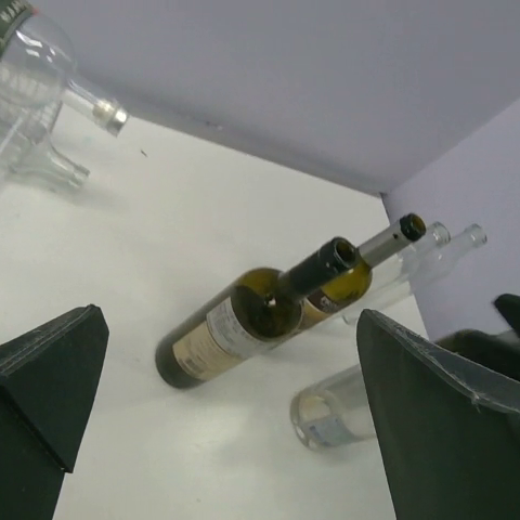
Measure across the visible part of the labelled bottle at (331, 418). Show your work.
Actual span: about 8.3 cm
Edges: (322, 381), (339, 446)
Apparent span = sqrt((339 - 322)^2 + (446 - 381)^2) = 67 px
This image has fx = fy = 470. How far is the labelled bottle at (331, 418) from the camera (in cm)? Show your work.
Distance from the camera = focal length * actual span / apparent span = 470 * 8.3 / 67 = 58.2 cm
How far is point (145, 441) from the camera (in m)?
0.511
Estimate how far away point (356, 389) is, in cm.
56.3
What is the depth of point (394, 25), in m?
0.700
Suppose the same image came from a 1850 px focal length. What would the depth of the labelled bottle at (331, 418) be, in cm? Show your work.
Distance from the camera = focal length * actual span / apparent span = 1850 * 8.3 / 67 = 229.2 cm
